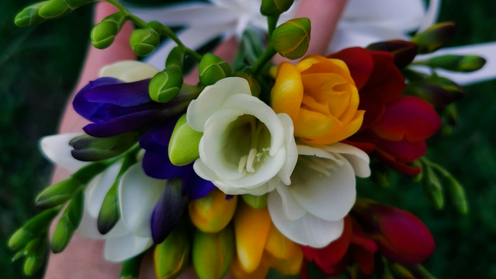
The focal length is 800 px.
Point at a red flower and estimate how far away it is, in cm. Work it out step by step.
Pixel: (388, 110)
Edges: (358, 47), (417, 173)
Span in the image = √((417 − 358)² + (173 − 47)²) = 139 px
Actual span ≈ 4.8 cm
Distance = focal length × actual span ÷ span in the image = 800 × 4.8 ÷ 139 = 27.6 cm
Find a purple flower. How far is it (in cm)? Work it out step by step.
Pixel: (122, 107)
Edges: (75, 105), (187, 105)
Span in the image = 187 − 75 = 112 px
Actual span ≈ 3.7 cm
Distance = focal length × actual span ÷ span in the image = 800 × 3.7 ÷ 112 = 26.4 cm
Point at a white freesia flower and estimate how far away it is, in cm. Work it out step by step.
Pixel: (129, 199)
Edges: (56, 136), (150, 246)
Span in the image = √((150 − 56)² + (246 − 136)²) = 145 px
Actual span ≈ 5.2 cm
Distance = focal length × actual span ÷ span in the image = 800 × 5.2 ÷ 145 = 28.7 cm
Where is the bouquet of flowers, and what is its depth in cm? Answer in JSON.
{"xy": [250, 123], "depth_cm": 27.8}
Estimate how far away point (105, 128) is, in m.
0.262
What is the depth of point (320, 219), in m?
0.271
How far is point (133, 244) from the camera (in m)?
0.295
